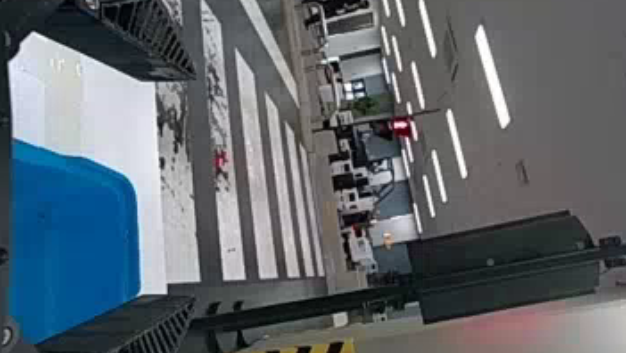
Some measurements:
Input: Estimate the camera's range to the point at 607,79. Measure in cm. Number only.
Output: 242.4
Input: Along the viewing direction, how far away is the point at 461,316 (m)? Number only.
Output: 1.553
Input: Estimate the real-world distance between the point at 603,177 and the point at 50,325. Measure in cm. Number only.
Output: 324.7
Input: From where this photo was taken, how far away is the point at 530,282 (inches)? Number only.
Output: 57.8
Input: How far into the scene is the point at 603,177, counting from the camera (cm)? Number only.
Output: 263.2
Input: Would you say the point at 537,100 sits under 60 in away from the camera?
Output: No.
